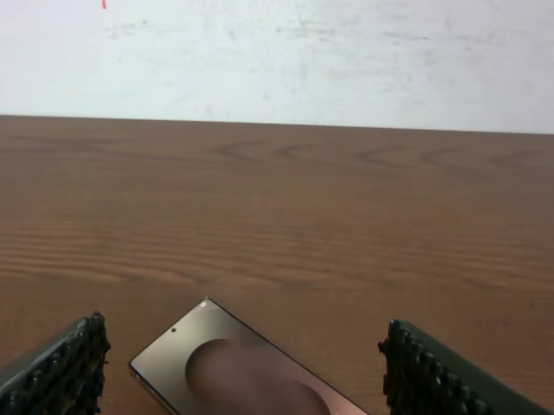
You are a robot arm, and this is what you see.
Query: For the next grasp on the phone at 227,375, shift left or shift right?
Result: Left.
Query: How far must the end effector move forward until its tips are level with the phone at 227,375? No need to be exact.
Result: Roughly 10 cm.
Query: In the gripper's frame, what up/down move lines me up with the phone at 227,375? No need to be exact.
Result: Down 13 cm.
